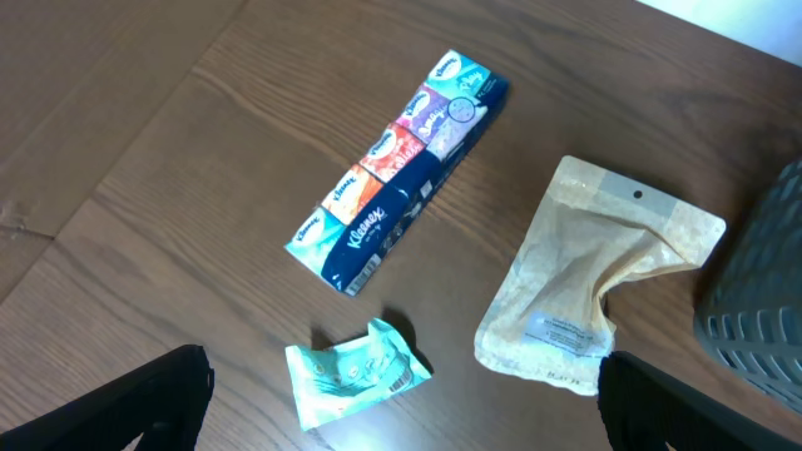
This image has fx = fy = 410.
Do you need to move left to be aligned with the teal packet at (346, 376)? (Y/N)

Y.

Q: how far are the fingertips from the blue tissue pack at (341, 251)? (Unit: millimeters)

About 285 mm.

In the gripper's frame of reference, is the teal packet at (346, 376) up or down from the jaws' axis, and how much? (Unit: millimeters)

Down: 220 mm.

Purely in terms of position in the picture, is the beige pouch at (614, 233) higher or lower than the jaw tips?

Higher.

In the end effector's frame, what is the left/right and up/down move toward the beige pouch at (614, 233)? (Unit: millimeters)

Right: 196 mm, down: 99 mm.

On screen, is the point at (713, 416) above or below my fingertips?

Below.

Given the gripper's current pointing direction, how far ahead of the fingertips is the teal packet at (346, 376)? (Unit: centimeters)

About 20.7 cm.

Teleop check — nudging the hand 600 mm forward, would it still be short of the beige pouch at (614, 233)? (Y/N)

N.

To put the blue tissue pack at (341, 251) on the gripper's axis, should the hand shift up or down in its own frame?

Down.

